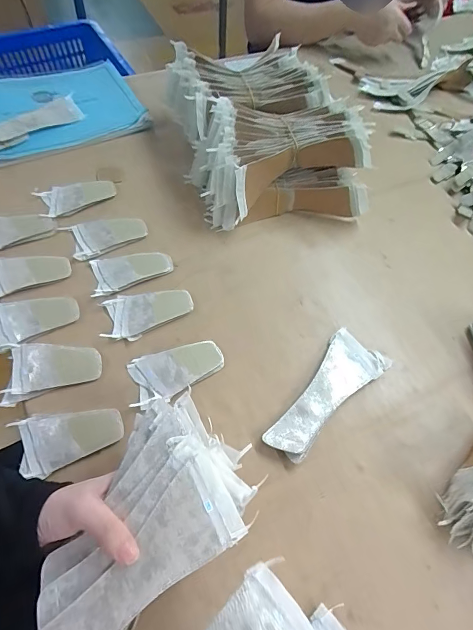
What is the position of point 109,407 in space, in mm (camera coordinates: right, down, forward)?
(-132, 96, 386)

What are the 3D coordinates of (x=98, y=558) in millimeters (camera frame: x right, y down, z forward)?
(-99, 175, 268)

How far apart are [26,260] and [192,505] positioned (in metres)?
0.369

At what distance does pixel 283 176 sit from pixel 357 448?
14.02 inches

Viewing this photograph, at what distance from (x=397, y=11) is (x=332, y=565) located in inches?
33.15

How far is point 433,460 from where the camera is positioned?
38.0 centimetres

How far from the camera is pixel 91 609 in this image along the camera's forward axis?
0.253 metres

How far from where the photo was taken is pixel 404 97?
68.1 cm

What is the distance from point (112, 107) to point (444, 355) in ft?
2.048

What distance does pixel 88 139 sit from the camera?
58.7cm

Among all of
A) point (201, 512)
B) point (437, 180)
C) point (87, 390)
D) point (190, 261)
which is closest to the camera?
point (201, 512)

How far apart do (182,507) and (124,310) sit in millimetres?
244

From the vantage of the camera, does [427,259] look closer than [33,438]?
No

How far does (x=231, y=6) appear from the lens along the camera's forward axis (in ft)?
5.714

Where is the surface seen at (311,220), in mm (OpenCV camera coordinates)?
(108, -135, 533)

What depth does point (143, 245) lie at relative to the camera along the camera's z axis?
0.497m

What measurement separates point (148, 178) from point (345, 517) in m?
0.504

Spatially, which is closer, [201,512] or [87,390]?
[201,512]

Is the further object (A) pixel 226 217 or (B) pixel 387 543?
(A) pixel 226 217

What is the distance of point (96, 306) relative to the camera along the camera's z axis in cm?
44.3

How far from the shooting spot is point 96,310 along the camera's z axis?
0.442 metres

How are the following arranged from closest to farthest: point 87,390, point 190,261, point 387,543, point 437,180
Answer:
point 387,543
point 87,390
point 190,261
point 437,180

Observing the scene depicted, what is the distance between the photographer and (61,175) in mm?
543
